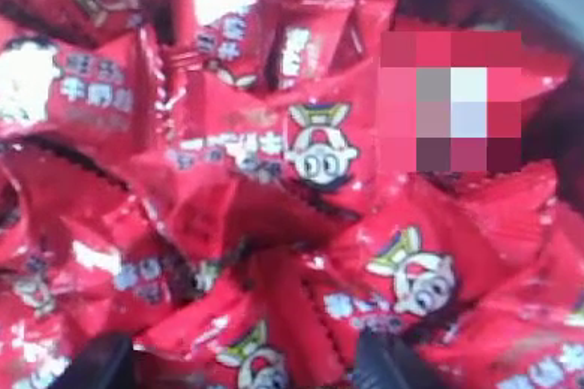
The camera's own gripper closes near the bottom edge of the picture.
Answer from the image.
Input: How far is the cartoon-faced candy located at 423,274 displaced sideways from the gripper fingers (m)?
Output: right: 0.03 m
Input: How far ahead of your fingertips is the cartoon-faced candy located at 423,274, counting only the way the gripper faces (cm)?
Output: ~1 cm
